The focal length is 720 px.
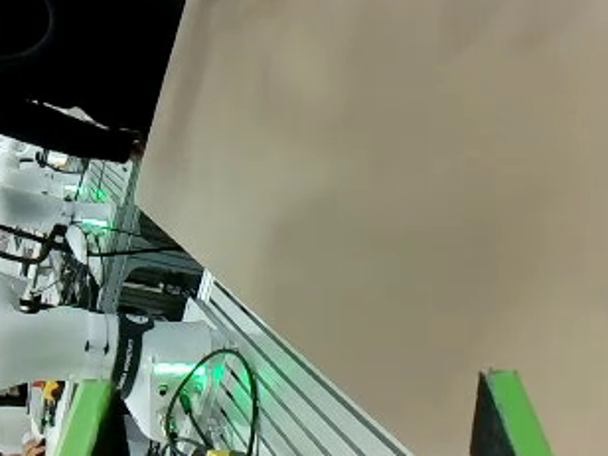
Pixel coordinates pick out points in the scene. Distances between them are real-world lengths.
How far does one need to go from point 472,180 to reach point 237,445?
2.099ft

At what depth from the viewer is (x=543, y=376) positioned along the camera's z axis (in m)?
0.311

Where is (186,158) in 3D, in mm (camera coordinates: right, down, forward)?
(-156, -92, 938)

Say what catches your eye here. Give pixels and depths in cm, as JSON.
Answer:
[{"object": "bare tan bench", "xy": [591, 111], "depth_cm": 31.7}]

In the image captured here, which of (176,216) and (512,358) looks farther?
(176,216)

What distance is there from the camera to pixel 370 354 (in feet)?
1.464

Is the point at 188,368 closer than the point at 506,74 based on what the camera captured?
No

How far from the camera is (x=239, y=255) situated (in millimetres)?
683

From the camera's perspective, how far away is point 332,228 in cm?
52.9

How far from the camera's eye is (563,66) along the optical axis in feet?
1.114

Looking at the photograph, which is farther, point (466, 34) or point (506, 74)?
point (466, 34)

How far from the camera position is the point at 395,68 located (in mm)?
492

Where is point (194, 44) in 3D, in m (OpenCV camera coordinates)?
(-0.165, -0.278, 1.049)

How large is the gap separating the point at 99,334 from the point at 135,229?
115.6 cm

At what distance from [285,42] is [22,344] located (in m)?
0.553

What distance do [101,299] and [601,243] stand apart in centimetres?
201.4

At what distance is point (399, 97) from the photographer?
0.480 meters

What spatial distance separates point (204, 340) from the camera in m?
1.079
